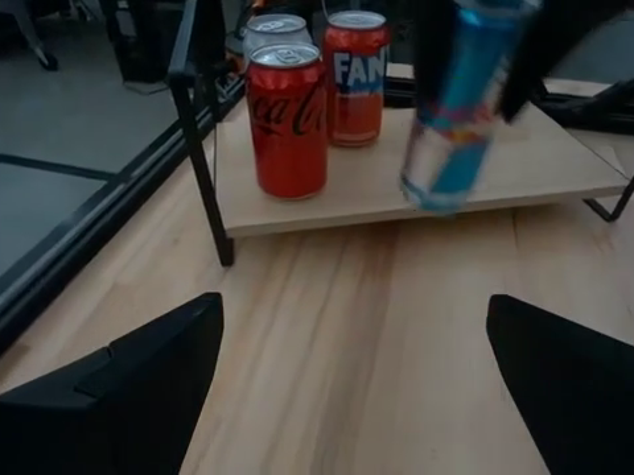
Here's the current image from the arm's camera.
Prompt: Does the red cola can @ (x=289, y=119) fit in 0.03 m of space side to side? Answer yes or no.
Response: No.

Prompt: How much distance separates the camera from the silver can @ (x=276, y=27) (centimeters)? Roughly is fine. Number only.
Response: 38

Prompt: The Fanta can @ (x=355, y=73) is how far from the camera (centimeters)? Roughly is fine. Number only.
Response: 41

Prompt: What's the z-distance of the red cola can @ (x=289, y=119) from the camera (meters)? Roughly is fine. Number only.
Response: 0.33

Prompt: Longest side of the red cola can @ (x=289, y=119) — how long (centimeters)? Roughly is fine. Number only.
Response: 13

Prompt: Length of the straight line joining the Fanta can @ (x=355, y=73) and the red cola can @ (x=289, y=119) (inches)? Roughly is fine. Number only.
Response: 4

